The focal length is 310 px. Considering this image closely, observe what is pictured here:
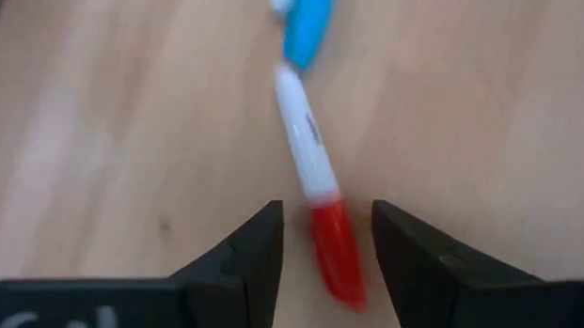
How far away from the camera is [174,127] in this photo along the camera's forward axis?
0.117 m

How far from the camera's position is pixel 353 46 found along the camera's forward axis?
0.111m

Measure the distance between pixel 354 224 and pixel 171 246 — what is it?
0.068m

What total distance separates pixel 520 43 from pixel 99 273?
175 millimetres

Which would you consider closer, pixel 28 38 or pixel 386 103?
pixel 386 103

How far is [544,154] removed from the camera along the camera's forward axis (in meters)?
0.100

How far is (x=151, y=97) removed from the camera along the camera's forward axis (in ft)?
0.391

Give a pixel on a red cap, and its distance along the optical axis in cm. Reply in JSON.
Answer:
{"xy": [339, 251], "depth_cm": 9.8}

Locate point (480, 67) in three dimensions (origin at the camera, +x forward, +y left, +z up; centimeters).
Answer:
(10.5, -6.6, 3.4)

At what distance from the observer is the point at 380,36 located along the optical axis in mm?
110

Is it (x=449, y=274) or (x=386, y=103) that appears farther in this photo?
(x=386, y=103)

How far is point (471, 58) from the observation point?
4.15 inches

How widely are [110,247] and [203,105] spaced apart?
6.5 centimetres

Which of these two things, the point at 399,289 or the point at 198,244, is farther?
the point at 198,244

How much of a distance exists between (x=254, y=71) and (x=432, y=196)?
78 mm

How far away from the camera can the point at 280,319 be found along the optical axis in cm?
10.6

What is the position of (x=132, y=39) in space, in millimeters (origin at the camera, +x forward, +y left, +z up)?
(122, 65, 50)

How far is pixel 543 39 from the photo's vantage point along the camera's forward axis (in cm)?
10.3
